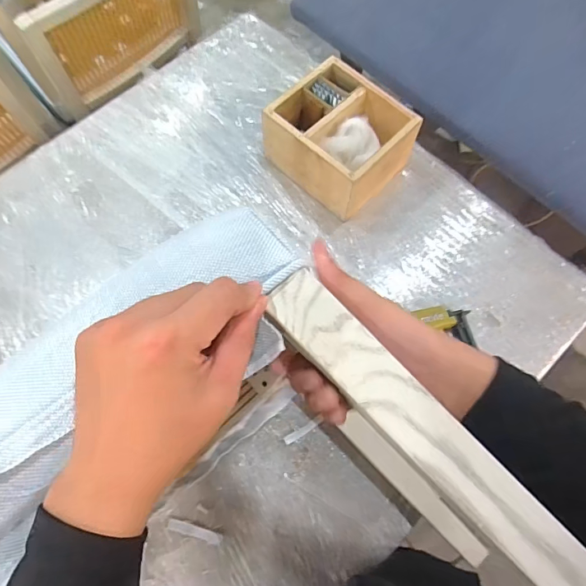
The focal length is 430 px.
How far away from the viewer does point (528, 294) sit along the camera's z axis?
781 millimetres

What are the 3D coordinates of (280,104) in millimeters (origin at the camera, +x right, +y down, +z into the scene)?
(-22, -341, 781)

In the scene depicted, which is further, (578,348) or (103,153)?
(578,348)

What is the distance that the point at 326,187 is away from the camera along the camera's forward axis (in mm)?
793

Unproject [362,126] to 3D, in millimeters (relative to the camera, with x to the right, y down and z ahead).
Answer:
(129, -307, 796)

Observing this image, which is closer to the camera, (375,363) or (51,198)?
(375,363)

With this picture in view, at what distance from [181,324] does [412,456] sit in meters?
0.158

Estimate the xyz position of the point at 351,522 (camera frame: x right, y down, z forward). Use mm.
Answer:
(88, 347, 652)

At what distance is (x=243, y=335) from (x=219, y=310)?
0.133 ft

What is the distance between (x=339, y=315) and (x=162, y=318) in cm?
11.9

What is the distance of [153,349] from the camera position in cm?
21.1

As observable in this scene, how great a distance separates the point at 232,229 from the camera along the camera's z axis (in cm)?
31.1

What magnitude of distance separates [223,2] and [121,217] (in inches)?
72.38

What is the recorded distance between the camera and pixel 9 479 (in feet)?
0.890

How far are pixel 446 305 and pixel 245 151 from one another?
0.501 meters

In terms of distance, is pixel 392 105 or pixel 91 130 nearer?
pixel 392 105

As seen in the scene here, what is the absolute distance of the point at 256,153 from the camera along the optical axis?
884 millimetres

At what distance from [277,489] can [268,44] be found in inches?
37.23

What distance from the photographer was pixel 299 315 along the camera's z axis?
0.291 m

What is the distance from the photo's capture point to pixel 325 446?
695 mm

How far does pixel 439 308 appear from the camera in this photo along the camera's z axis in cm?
73.1

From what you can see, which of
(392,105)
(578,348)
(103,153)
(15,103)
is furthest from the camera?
(578,348)

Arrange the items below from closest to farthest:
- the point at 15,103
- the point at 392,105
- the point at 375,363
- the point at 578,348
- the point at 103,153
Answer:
the point at 375,363 → the point at 392,105 → the point at 103,153 → the point at 15,103 → the point at 578,348
